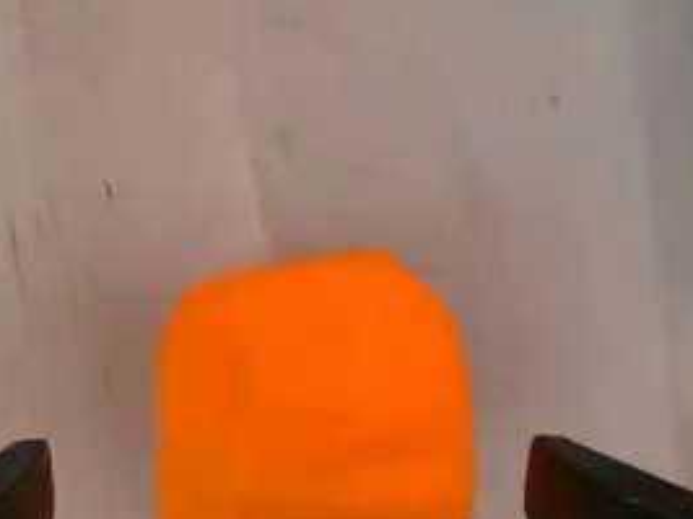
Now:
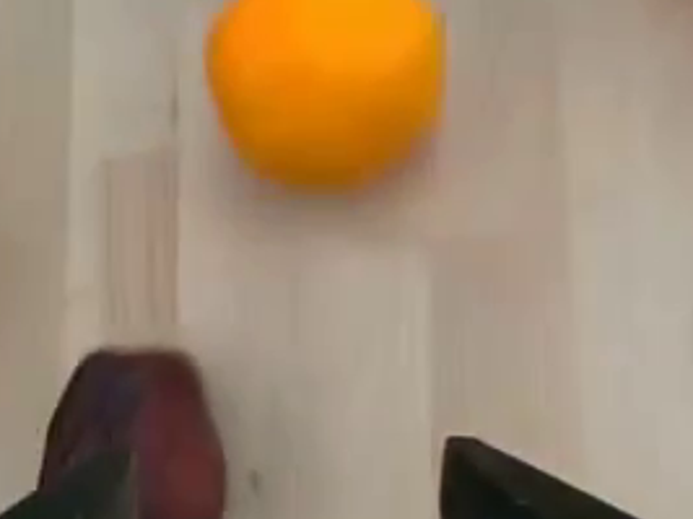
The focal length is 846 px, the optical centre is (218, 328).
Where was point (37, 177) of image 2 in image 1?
out of view
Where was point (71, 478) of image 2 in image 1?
on the gripper
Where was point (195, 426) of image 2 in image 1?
out of view
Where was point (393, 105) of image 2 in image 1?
out of view
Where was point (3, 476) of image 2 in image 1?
out of view
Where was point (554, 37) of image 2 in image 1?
out of view
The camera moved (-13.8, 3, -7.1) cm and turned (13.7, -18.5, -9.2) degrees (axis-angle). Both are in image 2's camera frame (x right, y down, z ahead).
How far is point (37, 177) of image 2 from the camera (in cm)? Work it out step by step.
Match in image 1: out of view, so can't triangulate
Estimated depth ≈ 34.9 cm
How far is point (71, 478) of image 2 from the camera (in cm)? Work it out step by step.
Match in image 1: it moves with the camera, so can't triangulate
Estimated depth ≈ 9.2 cm
